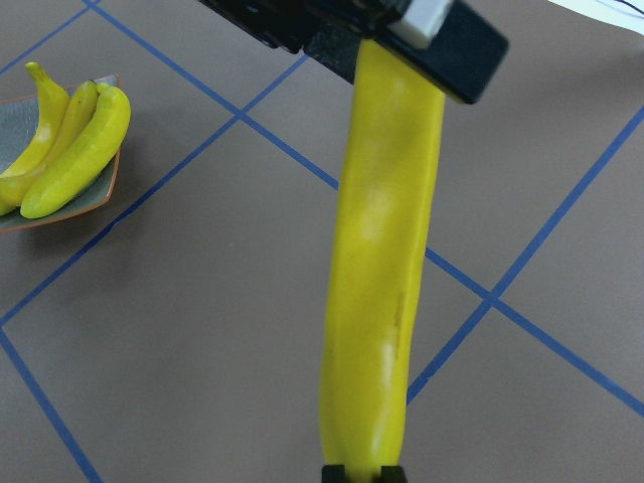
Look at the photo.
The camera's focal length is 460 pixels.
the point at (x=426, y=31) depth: 0.12 m
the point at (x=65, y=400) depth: 0.50 m
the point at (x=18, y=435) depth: 0.49 m
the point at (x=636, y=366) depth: 0.43 m
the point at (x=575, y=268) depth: 0.47 m
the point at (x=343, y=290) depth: 0.17 m
